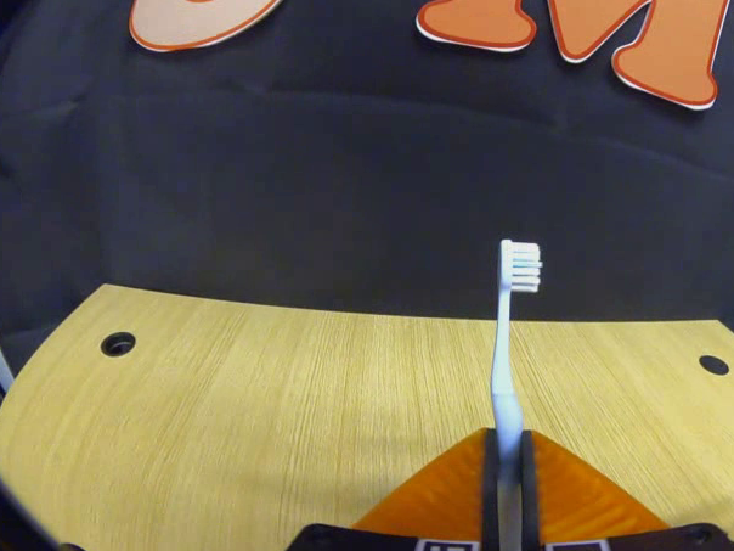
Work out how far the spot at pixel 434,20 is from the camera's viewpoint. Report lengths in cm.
The depth is 30.6 centimeters.
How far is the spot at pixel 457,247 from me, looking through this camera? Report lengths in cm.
I'd estimate 44.3 centimeters.
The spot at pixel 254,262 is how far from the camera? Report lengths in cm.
I'd say 47.8 centimeters.
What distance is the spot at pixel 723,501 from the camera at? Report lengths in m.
The camera is 0.185 meters from the spot at pixel 723,501.
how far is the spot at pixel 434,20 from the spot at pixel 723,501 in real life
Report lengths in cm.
Roughly 61.1 centimeters in a straight line.
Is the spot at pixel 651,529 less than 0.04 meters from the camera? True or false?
False
